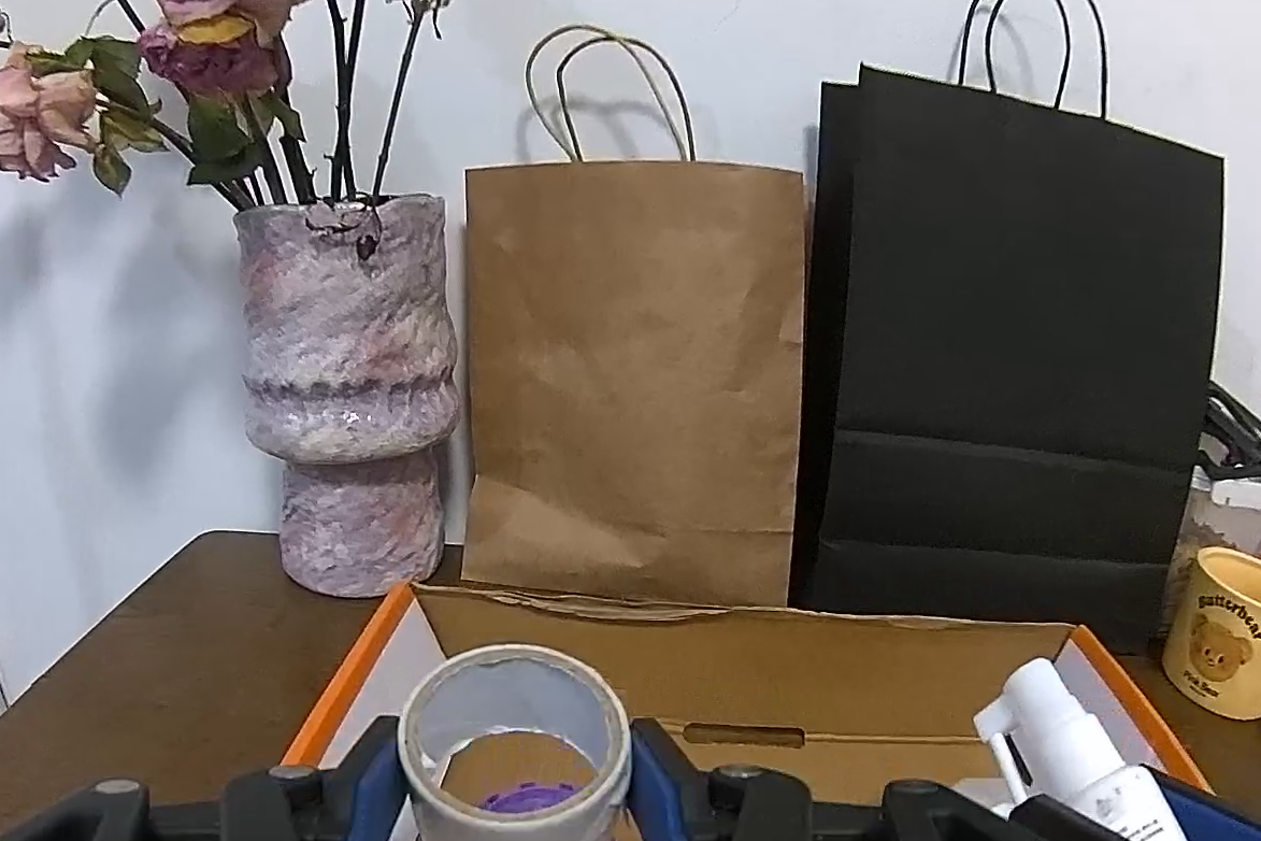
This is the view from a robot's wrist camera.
### Bucketing x into two bins where bin 0 is the right half, which does the mottled vase fall in, column 0 or column 1?
Column 1.

### Taking x to grow rightward, would the offset dx = x_object - x_centre for the mottled vase be negative or positive?
Negative.

### Which way, right or left, should the cardboard box at pixel (848,707) be pushed, as seen from the camera, to bring it to the middle of the picture?
Left.

